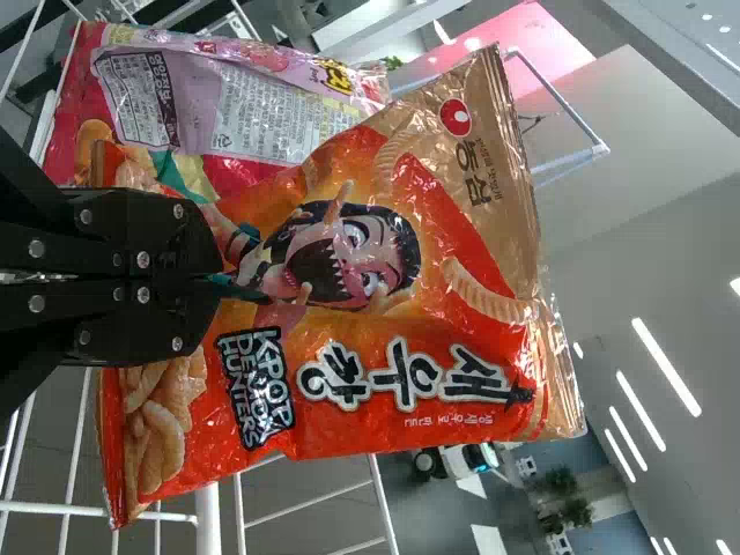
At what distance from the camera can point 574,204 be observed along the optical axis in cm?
136.4

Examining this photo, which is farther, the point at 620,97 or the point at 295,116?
the point at 620,97

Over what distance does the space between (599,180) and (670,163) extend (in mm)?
190

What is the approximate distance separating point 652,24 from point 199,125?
293mm

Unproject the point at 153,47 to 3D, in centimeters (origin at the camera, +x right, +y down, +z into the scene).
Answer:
(-12.8, -13.1, 26.1)

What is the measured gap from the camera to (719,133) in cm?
129.2

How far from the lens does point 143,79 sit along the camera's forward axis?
27.1 cm

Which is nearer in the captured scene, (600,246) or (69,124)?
(69,124)

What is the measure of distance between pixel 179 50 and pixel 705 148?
1.485 m

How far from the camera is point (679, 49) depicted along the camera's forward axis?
0.274 metres

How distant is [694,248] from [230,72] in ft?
5.399

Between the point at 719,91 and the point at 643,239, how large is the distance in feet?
4.161

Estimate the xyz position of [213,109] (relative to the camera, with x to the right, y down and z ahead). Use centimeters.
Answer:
(-9.5, -9.8, 26.7)

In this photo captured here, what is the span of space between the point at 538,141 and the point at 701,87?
1372 mm

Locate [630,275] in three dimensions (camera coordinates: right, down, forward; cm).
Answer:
(85.0, 0.3, 150.7)

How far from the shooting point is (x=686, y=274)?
1.602 meters

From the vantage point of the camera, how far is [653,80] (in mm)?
1477

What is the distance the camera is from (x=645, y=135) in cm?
138.2

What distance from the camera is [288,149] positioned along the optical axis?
0.895ft

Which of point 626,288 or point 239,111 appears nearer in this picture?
point 239,111

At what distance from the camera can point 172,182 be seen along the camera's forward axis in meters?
0.272
